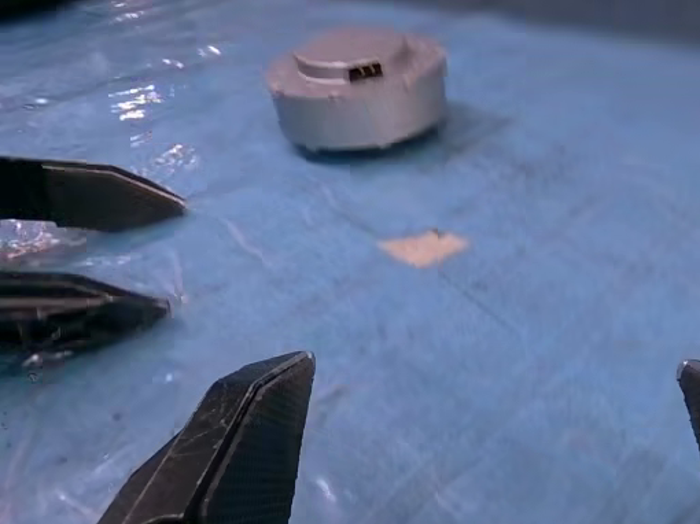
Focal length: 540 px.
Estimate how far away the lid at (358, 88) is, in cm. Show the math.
Physical span ≈ 8.8 cm
Endpoints: (271, 92), (444, 86)
Apparent span = √((444 − 271)² + (92 − 86)²) = 173 px
Depth = focal length × physical span / apparent span = 540 × 8.8 / 173 = 27.5 cm
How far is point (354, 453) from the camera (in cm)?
14.6
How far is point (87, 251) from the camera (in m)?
0.23
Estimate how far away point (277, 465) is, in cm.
8.3
